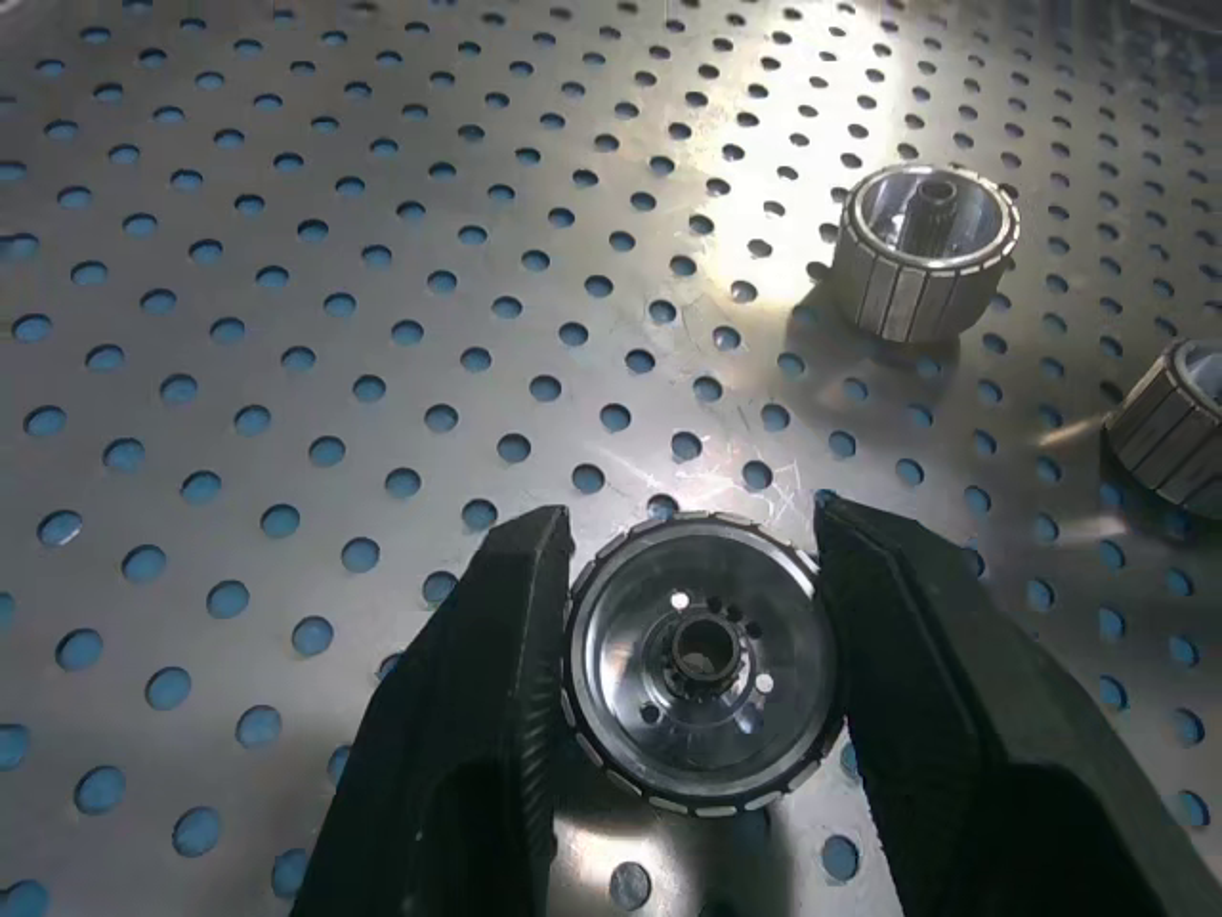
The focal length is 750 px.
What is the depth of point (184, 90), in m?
0.177
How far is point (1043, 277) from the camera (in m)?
0.194
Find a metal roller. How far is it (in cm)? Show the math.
Location: (927, 243)
Edge pixels: (907, 341), (942, 167)
Size in the image = sqrt((942 - 907)**2 + (341 - 167)**2) = 177 px
Physical size ~ 4.0 cm
Depth = focal length * physical size / size in the image = 750 * 4.0 / 177 = 16.9 cm
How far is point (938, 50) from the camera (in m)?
0.242
